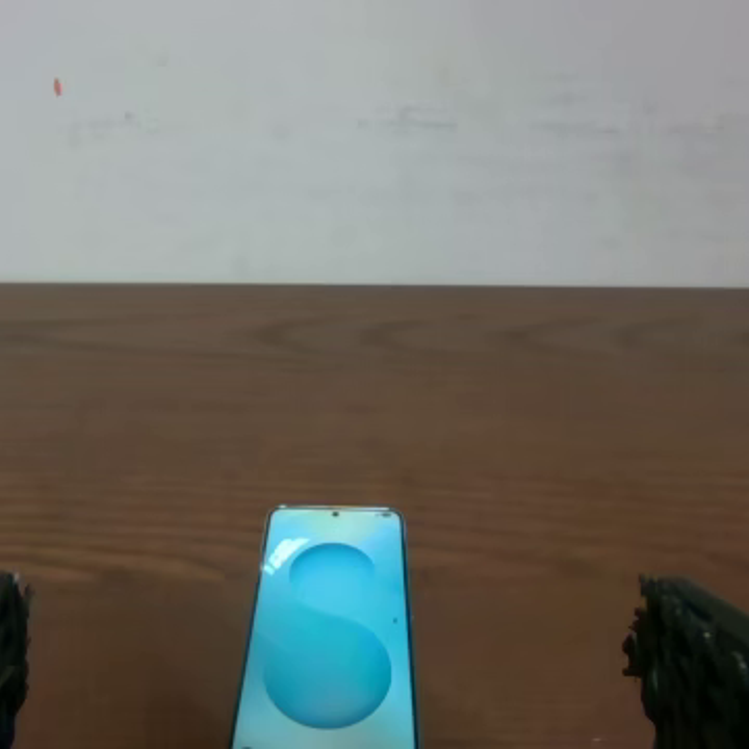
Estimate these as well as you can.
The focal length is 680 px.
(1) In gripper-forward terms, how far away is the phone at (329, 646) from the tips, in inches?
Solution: Approximately 5.1 inches.
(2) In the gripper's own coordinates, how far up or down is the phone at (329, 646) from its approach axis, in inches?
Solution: Down by 5.9 inches.
